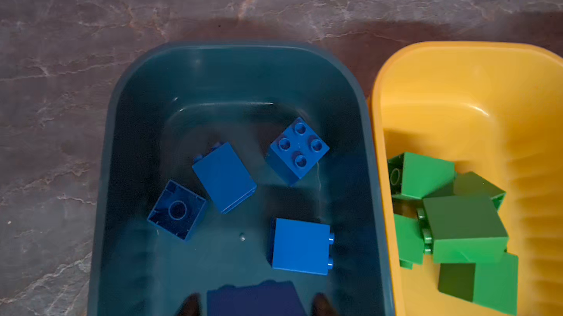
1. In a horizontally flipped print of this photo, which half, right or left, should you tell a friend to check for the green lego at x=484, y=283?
Left.
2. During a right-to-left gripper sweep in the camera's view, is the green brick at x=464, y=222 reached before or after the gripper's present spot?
Before.
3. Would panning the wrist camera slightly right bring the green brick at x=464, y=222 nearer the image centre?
Yes.
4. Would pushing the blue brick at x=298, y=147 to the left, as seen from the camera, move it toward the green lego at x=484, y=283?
No.
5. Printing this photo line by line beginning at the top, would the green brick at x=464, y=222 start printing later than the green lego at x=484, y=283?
No.
